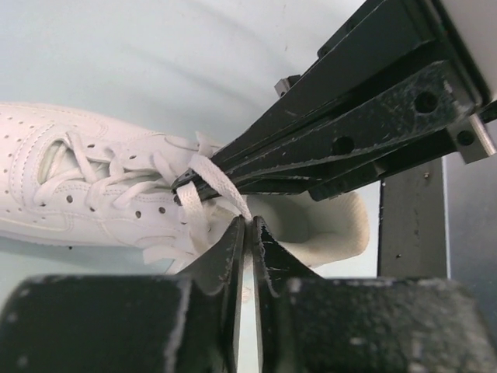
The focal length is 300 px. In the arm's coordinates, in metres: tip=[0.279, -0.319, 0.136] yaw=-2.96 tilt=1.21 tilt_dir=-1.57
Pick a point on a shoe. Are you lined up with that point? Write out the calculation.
Shoe: pixel (87, 178)
Spot straight below the gripper: (187, 247)
Offset right in the image: about -0.076 m
Offset up in the image: about 0.028 m
Image right, in the arm's axes = (cos(yaw), sin(yaw)) = (cos(-2.96), sin(-2.96)) = (-0.984, -0.181)
Image up, in the arm's axes = (-sin(yaw), cos(yaw)) = (0.181, -0.984)
Move = offset right * image right + offset up * image up = -0.076 * (-0.984, -0.181) + 0.028 * (0.181, -0.984) = (0.080, -0.014) m
Target = tip + move = (0.279, -0.319) + (0.080, -0.014) = (0.359, -0.333) m
Length of the move = sqrt(0.080^2 + (-0.014)^2) = 0.081 m
Lined up (within 0.02 m)? 0.081 >= 0.02, so no
